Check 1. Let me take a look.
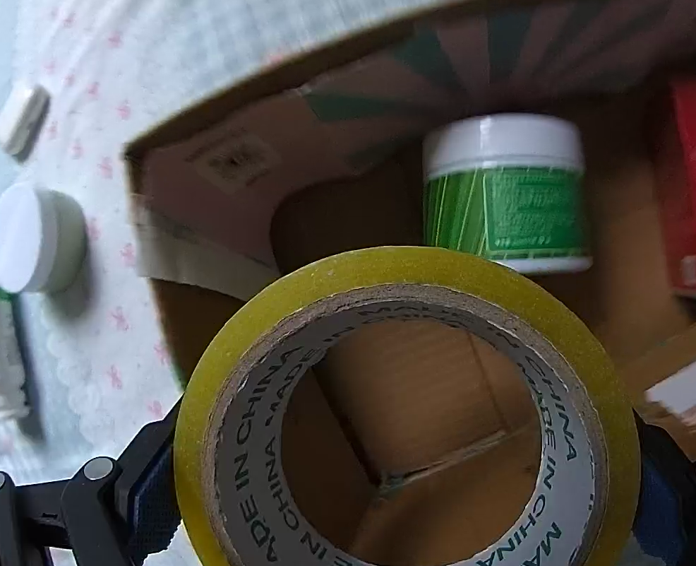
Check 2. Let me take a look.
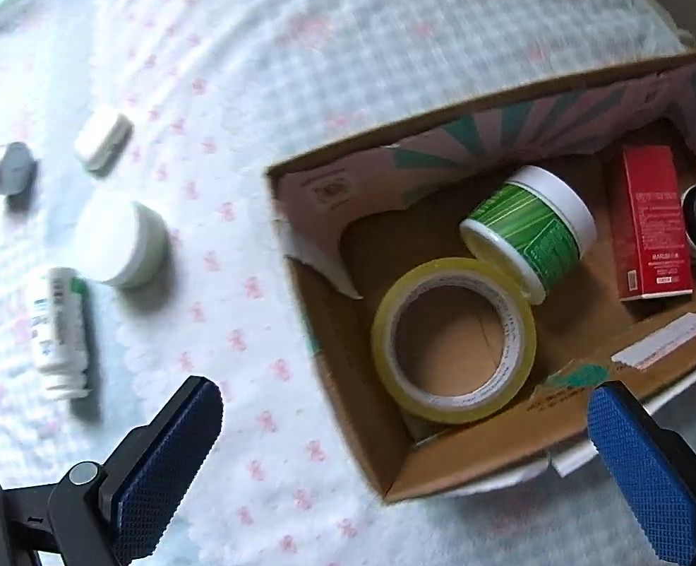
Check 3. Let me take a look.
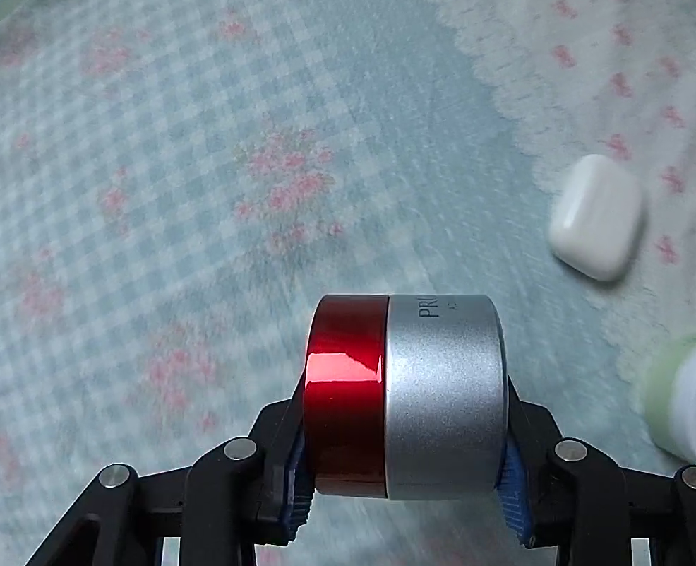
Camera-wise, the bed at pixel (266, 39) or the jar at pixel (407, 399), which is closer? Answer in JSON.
{"value": "jar"}
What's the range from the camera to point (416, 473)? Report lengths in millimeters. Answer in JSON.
{"value_mm": 84}
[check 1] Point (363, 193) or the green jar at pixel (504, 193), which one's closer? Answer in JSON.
{"value": "green jar at pixel (504, 193)"}
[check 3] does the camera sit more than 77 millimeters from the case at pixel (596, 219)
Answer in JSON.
{"value": true}
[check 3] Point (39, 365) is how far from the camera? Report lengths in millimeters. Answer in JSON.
{"value_mm": 206}
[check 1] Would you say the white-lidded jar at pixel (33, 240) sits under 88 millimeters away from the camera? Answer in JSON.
{"value": false}
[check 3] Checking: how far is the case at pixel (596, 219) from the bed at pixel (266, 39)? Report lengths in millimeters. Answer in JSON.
{"value_mm": 196}
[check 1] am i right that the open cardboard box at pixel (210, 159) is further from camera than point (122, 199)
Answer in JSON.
{"value": false}
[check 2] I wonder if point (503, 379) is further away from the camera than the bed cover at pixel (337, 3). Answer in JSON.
{"value": false}
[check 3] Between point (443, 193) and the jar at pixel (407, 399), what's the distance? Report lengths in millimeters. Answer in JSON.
{"value_mm": 134}
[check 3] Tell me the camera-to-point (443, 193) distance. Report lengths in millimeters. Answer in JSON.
{"value_mm": 195}
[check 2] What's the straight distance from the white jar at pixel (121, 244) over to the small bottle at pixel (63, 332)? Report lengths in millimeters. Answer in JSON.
{"value_mm": 92}
